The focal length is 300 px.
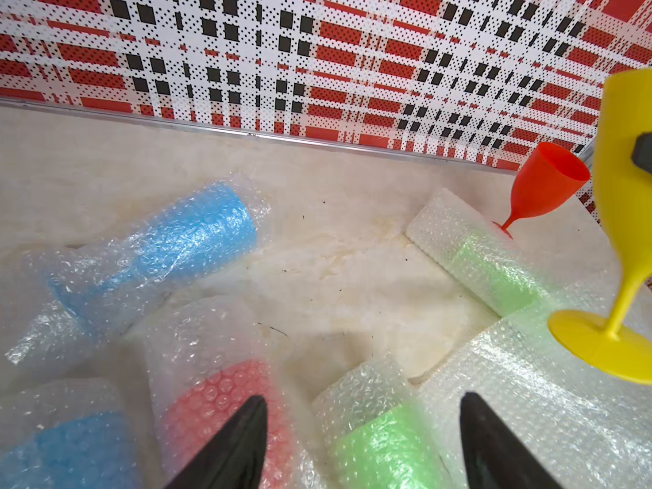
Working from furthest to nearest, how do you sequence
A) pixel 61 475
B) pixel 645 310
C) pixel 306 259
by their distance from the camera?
1. pixel 645 310
2. pixel 306 259
3. pixel 61 475

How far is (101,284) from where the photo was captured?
0.946 feet

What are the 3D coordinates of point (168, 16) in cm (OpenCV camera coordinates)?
(-22.1, -30.6, 45.2)

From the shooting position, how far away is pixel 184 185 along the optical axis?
1.492 feet

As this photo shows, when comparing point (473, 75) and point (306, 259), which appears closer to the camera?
point (306, 259)

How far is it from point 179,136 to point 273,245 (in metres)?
0.250

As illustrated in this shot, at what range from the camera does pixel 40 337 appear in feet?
0.836

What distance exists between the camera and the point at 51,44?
468mm

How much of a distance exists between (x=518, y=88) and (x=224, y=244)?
63.8 cm

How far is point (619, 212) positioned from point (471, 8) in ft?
1.533

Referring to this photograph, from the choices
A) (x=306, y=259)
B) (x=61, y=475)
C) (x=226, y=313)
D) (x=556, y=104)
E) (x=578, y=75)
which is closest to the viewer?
(x=61, y=475)

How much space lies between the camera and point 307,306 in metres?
0.377

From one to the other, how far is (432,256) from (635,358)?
285mm

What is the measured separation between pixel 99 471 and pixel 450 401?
313 mm

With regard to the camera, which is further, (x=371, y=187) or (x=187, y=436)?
(x=371, y=187)

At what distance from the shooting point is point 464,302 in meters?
0.424

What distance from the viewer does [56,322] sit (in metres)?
0.260

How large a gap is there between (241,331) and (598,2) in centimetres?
73.6

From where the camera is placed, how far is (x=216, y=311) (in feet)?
0.869

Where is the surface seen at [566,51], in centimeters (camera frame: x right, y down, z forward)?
(46.5, -34.9, 51.8)

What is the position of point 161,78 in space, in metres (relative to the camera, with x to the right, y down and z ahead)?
(-0.264, -0.255, 0.520)

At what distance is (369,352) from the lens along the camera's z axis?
1.164ft

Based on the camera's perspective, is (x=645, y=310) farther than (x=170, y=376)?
Yes
